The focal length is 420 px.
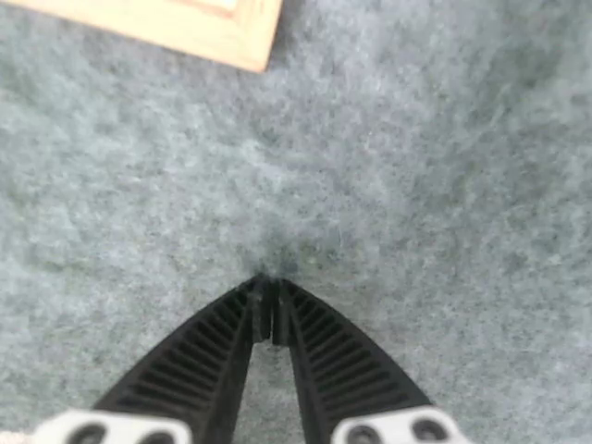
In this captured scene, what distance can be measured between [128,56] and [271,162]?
0.041m

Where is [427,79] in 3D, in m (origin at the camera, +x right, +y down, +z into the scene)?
(0.031, -0.036, 0.106)

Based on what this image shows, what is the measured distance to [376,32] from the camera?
0.102m

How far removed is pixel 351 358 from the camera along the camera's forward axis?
92 mm

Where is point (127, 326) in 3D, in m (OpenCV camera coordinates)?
(-0.051, 0.030, 0.119)

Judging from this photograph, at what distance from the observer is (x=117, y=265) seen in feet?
0.372

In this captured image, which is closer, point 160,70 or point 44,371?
point 160,70

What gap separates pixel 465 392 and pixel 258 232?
0.281 ft

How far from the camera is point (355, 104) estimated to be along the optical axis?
0.106 metres

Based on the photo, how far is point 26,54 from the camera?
97 millimetres

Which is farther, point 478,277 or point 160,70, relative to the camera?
point 478,277

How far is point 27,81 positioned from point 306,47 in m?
0.067

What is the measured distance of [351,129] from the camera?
0.107 metres

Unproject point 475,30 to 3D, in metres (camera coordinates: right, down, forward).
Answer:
(0.042, -0.047, 0.103)

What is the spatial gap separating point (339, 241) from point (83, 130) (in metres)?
0.071

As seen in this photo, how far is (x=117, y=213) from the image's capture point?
0.109 meters

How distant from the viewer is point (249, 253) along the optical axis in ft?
0.376

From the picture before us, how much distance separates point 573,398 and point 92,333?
0.505 ft

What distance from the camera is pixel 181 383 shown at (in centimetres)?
8.3

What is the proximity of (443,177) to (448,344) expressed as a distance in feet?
0.173
